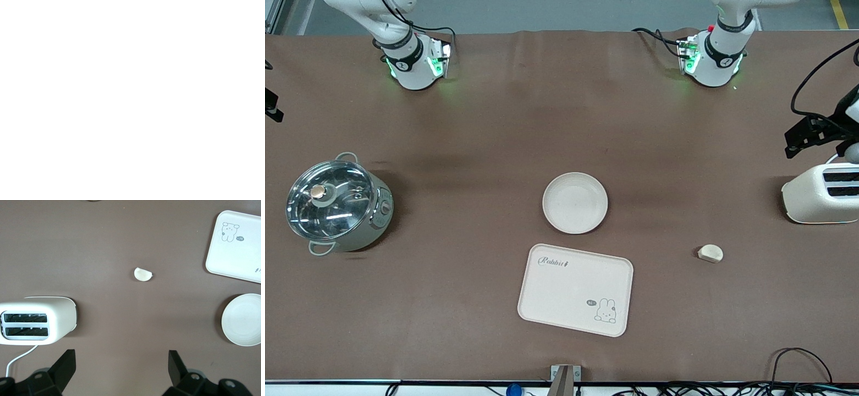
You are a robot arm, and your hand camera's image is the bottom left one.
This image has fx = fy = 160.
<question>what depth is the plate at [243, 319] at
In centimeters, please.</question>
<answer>Depth: 60 cm.</answer>
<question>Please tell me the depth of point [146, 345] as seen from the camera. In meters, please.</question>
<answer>0.63 m, roughly.</answer>
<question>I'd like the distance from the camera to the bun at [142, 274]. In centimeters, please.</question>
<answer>The bun at [142, 274] sits about 56 cm away.</answer>
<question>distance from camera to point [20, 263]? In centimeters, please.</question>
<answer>It's roughly 60 cm from the lens.</answer>
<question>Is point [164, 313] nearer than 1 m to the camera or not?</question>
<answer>yes</answer>
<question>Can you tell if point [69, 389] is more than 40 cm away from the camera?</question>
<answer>yes</answer>
